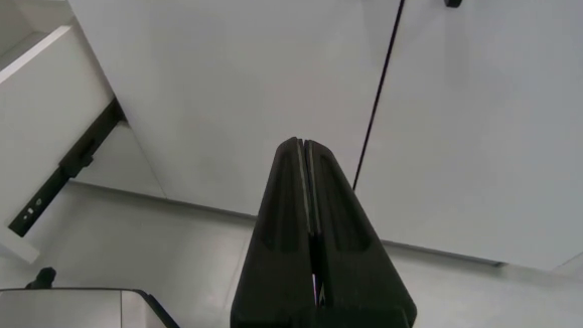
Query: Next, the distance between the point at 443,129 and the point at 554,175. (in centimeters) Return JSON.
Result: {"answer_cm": 18.0}
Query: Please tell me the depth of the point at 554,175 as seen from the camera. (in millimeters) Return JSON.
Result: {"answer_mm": 478}
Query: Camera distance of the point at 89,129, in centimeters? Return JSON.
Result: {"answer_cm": 50.2}
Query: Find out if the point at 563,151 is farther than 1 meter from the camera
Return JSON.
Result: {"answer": false}
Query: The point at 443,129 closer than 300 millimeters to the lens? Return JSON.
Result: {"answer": false}
